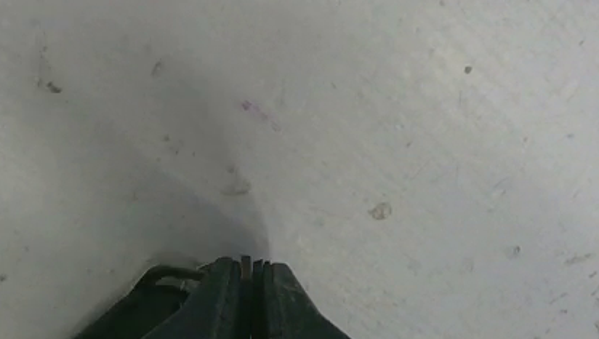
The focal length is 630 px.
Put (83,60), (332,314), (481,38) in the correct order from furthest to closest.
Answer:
(332,314), (481,38), (83,60)

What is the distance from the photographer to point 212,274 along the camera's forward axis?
0.422 feet

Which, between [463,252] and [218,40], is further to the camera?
[463,252]

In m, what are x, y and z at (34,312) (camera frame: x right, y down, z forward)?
(-0.062, 0.033, 0.143)

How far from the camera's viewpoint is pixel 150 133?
133 mm

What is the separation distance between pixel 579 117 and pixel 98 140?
0.382 feet

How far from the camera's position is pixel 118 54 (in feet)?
0.41

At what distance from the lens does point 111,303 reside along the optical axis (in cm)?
14.7

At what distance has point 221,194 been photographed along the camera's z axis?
144mm

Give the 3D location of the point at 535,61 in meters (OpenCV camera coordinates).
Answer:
(0.055, -0.025, 0.152)

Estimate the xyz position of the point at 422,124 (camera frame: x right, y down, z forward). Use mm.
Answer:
(28, -10, 150)

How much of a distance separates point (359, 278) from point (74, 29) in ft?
0.30

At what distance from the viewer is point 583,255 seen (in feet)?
0.60

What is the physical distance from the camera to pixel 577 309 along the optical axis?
190 mm

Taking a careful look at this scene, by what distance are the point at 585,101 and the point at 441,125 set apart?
0.04 m

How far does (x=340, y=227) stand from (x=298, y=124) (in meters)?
0.03

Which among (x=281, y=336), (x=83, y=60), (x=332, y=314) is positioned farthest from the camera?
(x=332, y=314)

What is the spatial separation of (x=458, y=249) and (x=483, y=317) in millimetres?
27

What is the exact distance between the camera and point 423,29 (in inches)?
5.55

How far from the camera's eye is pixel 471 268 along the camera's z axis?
0.17 metres

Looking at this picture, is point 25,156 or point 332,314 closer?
point 25,156

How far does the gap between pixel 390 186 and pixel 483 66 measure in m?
0.04

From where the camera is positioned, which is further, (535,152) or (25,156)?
(535,152)
